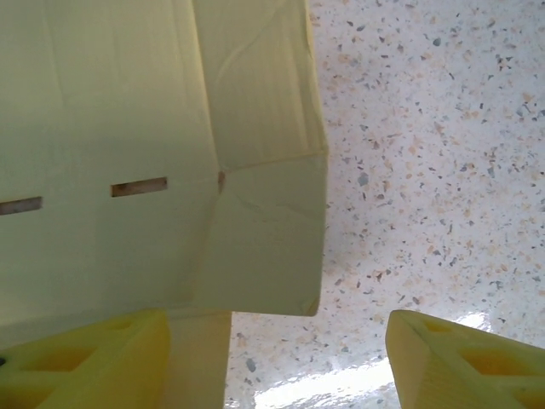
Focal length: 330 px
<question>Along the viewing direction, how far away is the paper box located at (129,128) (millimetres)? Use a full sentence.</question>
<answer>In camera coordinates, the paper box located at (129,128) has a depth of 117 mm.</answer>
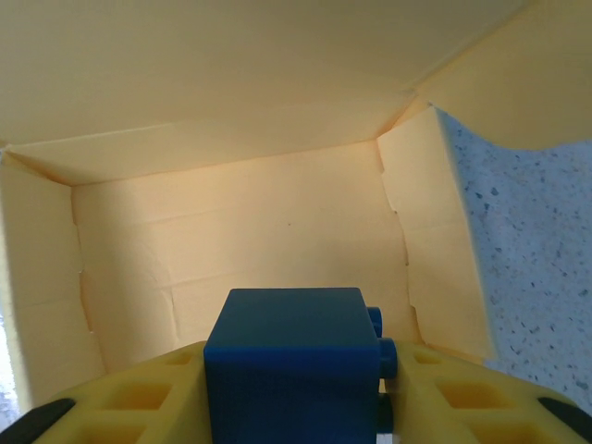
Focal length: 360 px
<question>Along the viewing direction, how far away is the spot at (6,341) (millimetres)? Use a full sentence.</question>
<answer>In camera coordinates, the spot at (6,341) has a depth of 107 mm.</answer>
